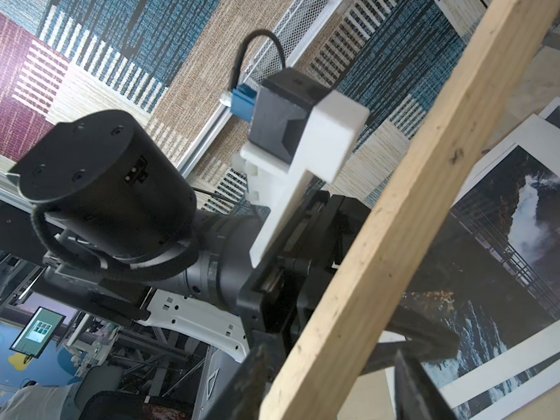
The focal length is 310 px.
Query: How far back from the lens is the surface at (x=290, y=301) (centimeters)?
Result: About 16.4 cm from the camera.
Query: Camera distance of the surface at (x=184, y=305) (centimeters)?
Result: About 49.3 cm from the camera.
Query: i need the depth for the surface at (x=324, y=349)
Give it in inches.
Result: About 4.3 in.
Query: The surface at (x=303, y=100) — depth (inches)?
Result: It's 4.9 in away.
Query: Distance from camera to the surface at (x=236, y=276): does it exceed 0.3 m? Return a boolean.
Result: false
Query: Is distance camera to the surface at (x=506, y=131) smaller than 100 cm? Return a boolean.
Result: true
